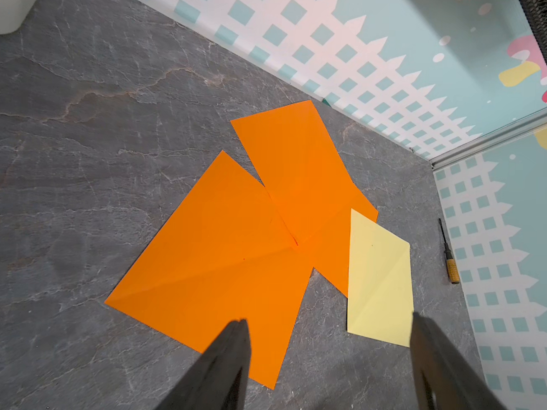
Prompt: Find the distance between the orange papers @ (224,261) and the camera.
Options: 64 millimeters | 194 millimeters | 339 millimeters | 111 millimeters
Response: 339 millimeters

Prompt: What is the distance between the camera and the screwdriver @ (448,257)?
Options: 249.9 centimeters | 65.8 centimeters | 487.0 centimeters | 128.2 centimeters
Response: 65.8 centimeters

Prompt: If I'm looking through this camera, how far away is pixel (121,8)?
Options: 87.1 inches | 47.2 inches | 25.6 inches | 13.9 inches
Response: 13.9 inches

